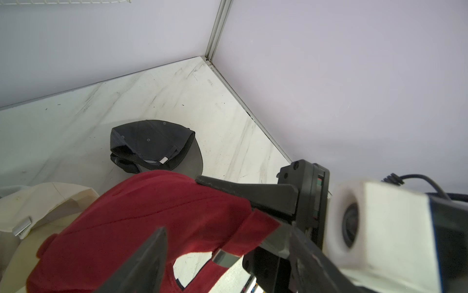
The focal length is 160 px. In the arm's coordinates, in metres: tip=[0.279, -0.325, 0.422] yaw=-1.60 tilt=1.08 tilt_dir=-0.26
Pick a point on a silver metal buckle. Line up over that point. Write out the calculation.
Silver metal buckle: pixel (225, 257)
Where the gripper would land: (214, 240)
Gap right in the image ≈ 0.012 m
Gap up in the image ≈ -0.010 m
Image right, in the arm's axes = (cos(yaw), sin(yaw)) = (cos(-1.60), sin(-1.60)) = (-0.029, -1.000)
Image up, in the arm's axes = (-sin(yaw), cos(yaw)) = (1.000, -0.029)
Move = gap right × image right + gap up × image up = 0.012 × (-0.029, -1.000) + (-0.010) × (1.000, -0.029) = (-0.010, -0.012) m
Goal = tip + move = (0.279, -0.325) + (-0.010, -0.012) = (0.269, -0.337) m
Distance to move = √((-0.010)² + (-0.012)²) = 0.016 m
Lined up already (within 0.02 m)? 0.016 < 0.02, so yes
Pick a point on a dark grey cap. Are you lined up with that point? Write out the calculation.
Dark grey cap: pixel (152, 144)
Where the gripper would land: (214, 240)
Gap right in the image ≈ -0.088 m
Gap up in the image ≈ 0.249 m
Image right, in the arm's axes = (cos(yaw), sin(yaw)) = (cos(-1.60), sin(-1.60)) = (-0.029, -1.000)
Image up, in the arm's axes = (-sin(yaw), cos(yaw)) = (1.000, -0.029)
Move = gap right × image right + gap up × image up = -0.088 × (-0.029, -1.000) + 0.249 × (1.000, -0.029) = (0.252, 0.081) m
Goal = tip + move = (0.279, -0.325) + (0.252, 0.081) = (0.531, -0.244) m
Distance to move = √(0.252² + 0.081²) = 0.265 m
Lined up (within 0.02 m)? 0.265 ≥ 0.02, so no
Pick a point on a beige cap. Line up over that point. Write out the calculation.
Beige cap: pixel (37, 215)
Where the gripper would land: (214, 240)
Gap right in the image ≈ -0.210 m
Gap up in the image ≈ 0.041 m
Image right, in the arm's axes = (cos(yaw), sin(yaw)) = (cos(-1.60), sin(-1.60)) = (-0.029, -1.000)
Image up, in the arm's axes = (-sin(yaw), cos(yaw)) = (1.000, -0.029)
Move = gap right × image right + gap up × image up = -0.210 × (-0.029, -1.000) + 0.041 × (1.000, -0.029) = (0.047, 0.209) m
Goal = tip + move = (0.279, -0.325) + (0.047, 0.209) = (0.326, -0.116) m
Distance to move = √(0.047² + 0.209²) = 0.214 m
Lined up already (within 0.02 m)? 0.214 ≥ 0.02, so no
